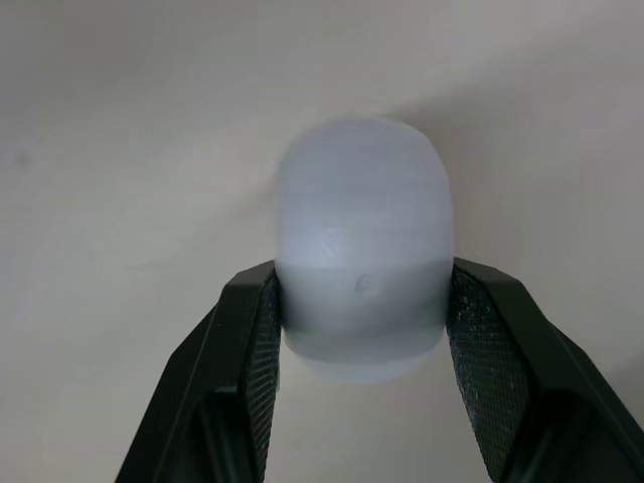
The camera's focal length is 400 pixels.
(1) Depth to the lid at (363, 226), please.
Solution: ~7.8 cm
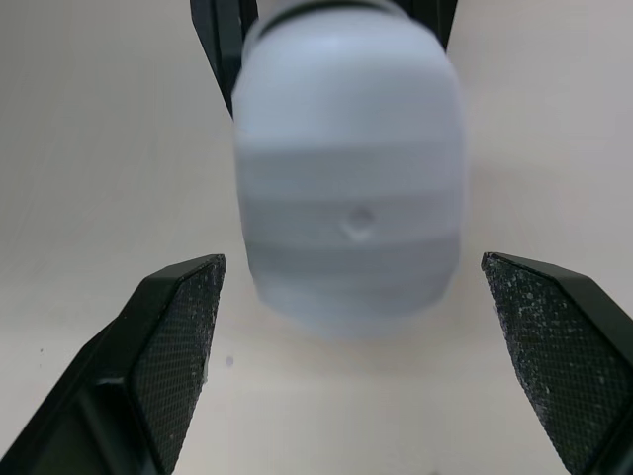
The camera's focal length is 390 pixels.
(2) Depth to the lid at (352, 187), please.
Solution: ~8.3 cm
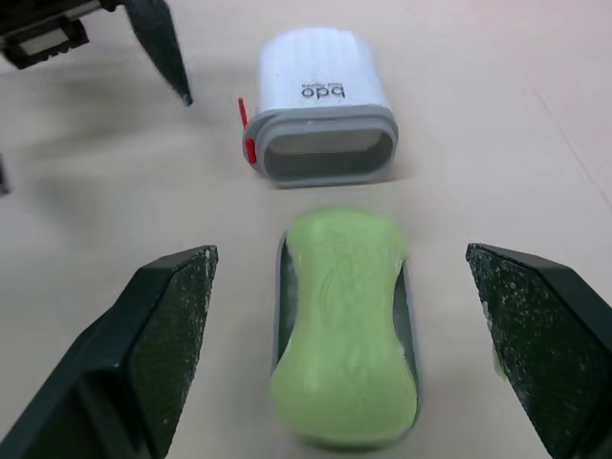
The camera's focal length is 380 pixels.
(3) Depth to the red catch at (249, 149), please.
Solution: ~19.4 cm
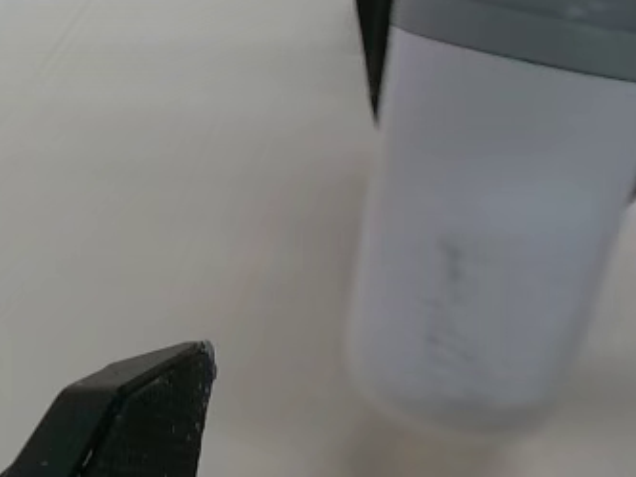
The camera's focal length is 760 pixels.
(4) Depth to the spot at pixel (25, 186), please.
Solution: ~24.1 cm
